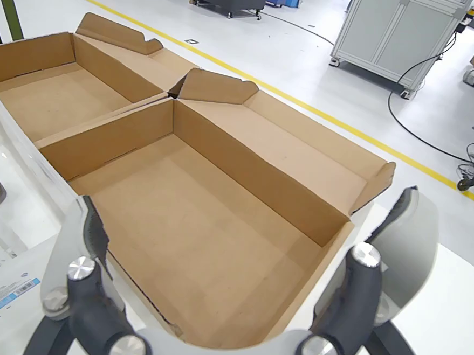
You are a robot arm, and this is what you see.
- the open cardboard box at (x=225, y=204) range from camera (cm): 37.5
